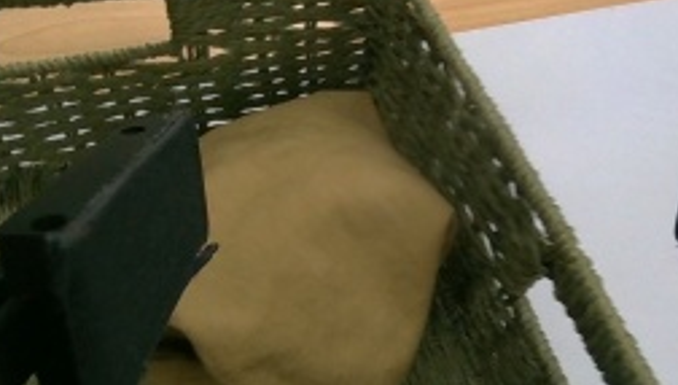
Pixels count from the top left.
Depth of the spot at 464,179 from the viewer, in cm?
Somewhere near 21.3 cm.
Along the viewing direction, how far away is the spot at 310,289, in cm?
Roughly 17.9 cm.
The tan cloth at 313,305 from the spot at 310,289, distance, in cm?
Looks like 0.5 cm.
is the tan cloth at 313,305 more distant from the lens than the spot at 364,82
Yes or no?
No
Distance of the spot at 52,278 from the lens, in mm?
It's 67 mm away.
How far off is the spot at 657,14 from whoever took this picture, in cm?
39.6 cm, roughly.
